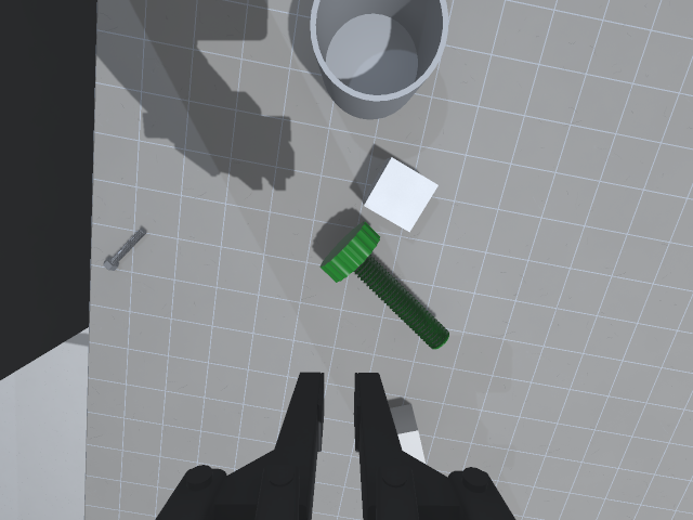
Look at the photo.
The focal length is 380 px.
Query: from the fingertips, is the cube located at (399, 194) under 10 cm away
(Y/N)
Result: N
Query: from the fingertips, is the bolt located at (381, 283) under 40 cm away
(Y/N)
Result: Y
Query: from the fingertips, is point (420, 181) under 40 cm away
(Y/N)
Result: Y
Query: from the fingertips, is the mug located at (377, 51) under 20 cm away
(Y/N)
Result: N
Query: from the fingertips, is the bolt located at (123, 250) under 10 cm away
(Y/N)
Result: N
